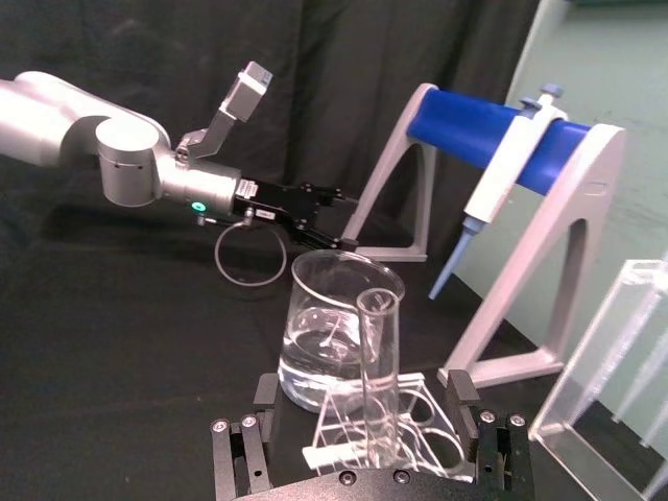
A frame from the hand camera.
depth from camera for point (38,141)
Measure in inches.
16.4

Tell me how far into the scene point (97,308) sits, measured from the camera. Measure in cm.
42.9

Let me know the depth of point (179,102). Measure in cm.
80.7

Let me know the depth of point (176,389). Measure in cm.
35.7

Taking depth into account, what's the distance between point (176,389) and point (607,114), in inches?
32.8

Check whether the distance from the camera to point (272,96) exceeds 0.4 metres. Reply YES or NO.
YES

